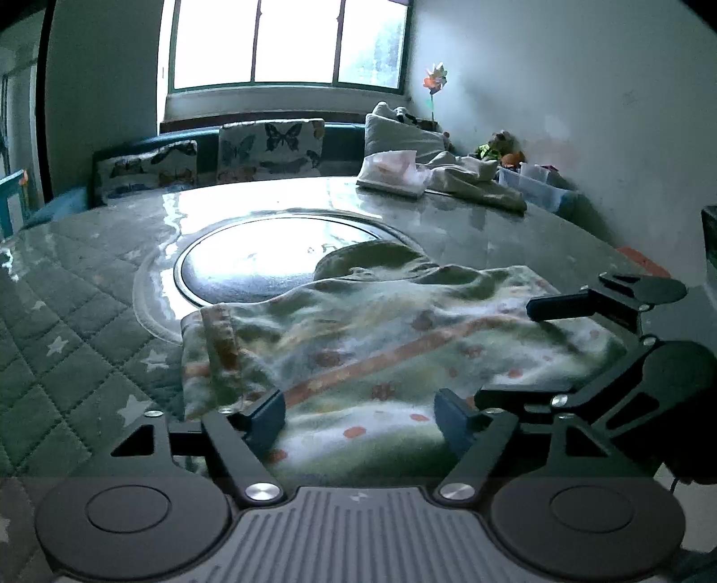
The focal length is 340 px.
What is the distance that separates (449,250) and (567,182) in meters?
1.701

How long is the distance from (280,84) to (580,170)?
230.0 centimetres

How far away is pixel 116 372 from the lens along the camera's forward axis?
17.9cm

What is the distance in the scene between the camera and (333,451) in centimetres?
13.2

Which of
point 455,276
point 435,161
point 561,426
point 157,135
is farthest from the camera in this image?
point 157,135

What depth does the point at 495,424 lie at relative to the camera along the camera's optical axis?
0.095 m

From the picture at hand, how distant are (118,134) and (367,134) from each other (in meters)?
1.550

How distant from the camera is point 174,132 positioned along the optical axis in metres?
1.551

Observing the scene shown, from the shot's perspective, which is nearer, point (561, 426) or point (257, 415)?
point (561, 426)

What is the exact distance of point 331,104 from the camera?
2.362 meters

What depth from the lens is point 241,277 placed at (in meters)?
0.301

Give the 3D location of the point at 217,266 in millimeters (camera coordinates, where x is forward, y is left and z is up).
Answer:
(314, 146, 50)

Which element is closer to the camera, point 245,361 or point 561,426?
point 561,426

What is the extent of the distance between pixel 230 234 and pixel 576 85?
2.026m

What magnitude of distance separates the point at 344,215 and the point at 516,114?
1982 millimetres

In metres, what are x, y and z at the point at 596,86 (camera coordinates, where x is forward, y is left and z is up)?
(1.143, -1.283, 1.248)

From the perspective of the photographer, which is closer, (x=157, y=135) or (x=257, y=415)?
(x=257, y=415)

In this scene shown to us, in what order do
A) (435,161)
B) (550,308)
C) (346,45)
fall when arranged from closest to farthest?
(550,308) < (435,161) < (346,45)

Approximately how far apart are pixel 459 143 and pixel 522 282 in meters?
2.400

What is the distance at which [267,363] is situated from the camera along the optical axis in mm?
180

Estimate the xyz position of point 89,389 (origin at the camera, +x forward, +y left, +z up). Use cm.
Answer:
(16.2, 17.9, -4.9)

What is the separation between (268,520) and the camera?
1.89 inches

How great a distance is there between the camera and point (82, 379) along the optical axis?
6.59 inches
